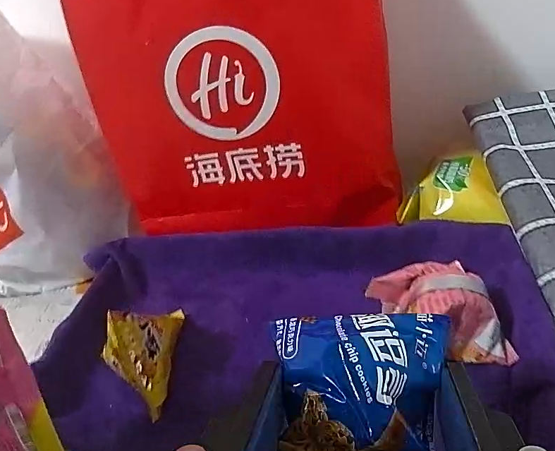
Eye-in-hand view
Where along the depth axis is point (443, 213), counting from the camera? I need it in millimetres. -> 310 millimetres.
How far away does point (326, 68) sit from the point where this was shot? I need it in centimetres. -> 27.0 centimetres.
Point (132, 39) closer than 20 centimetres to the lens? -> No.
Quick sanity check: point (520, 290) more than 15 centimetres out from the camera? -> Yes.
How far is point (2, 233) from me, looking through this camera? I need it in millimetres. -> 360 millimetres.
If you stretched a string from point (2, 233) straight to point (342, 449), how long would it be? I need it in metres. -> 0.391 metres.
